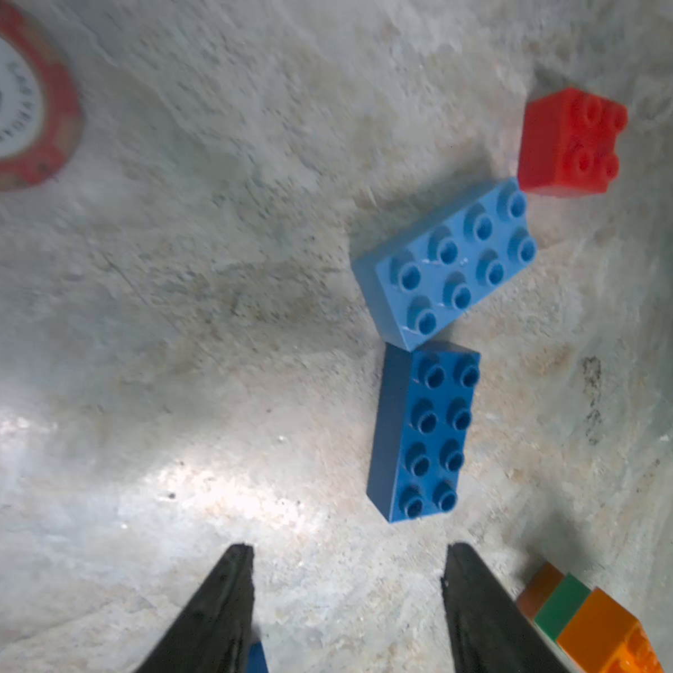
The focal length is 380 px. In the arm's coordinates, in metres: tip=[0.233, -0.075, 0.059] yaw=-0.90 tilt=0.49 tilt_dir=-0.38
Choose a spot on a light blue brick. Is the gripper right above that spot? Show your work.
Light blue brick: pixel (431, 272)
Spot straight below the gripper: (289, 457)
Offset right in the image ≈ 0.046 m
Offset up in the image ≈ 0.063 m
Image right, in the arm's axes = (cos(yaw), sin(yaw)) = (cos(-0.90), sin(-0.90)) = (0.622, -0.783)
Image up, in the arm's axes = (-sin(yaw), cos(yaw)) = (0.783, 0.622)
Move = offset right × image right + offset up × image up = 0.046 × (0.622, -0.783) + 0.063 × (0.783, 0.622) = (0.078, 0.003) m
Target = tip + move = (0.233, -0.075) + (0.078, 0.003) = (0.311, -0.072) m
Length of the move = √(0.078² + 0.003²) = 0.078 m
Lined up (within 0.02 m)? 0.078 ≥ 0.02, so no
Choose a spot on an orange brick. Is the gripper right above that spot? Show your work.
Orange brick: pixel (603, 641)
Spot straight below the gripper: (289, 457)
Offset right in the image ≈ 0.126 m
Offset up in the image ≈ -0.090 m
Image right, in the arm's axes = (cos(yaw), sin(yaw)) = (cos(-0.90), sin(-0.90)) = (0.622, -0.783)
Image up, in the arm's axes = (-sin(yaw), cos(yaw)) = (0.783, 0.622)
Move = offset right × image right + offset up × image up = 0.126 × (0.622, -0.783) + (-0.090) × (0.783, 0.622) = (0.008, -0.155) m
Target = tip + move = (0.233, -0.075) + (0.008, -0.155) = (0.241, -0.230) m
Length of the move = √(0.008² + (-0.155)²) = 0.155 m
Lined up (within 0.02 m)? 0.155 ≥ 0.02, so no
